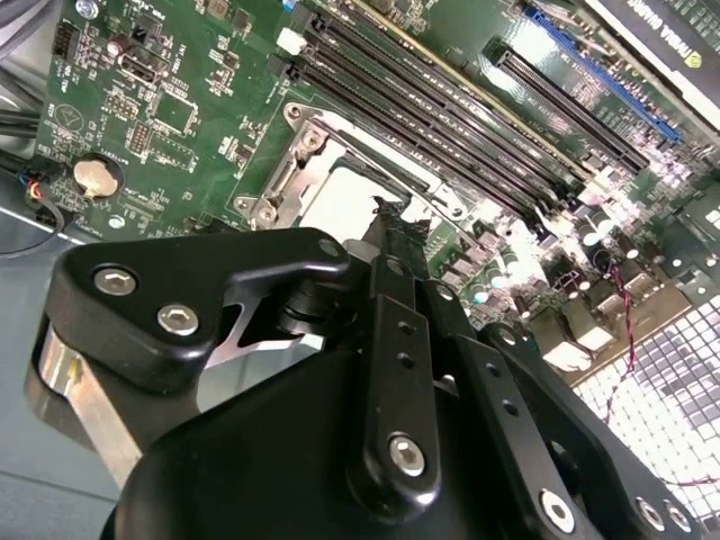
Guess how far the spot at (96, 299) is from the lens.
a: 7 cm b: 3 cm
a
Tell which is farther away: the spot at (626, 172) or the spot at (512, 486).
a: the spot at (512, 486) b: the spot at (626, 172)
b
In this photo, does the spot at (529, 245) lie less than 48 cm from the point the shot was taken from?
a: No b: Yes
b
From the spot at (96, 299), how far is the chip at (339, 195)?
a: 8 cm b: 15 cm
b
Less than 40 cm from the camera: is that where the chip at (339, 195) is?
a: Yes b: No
a
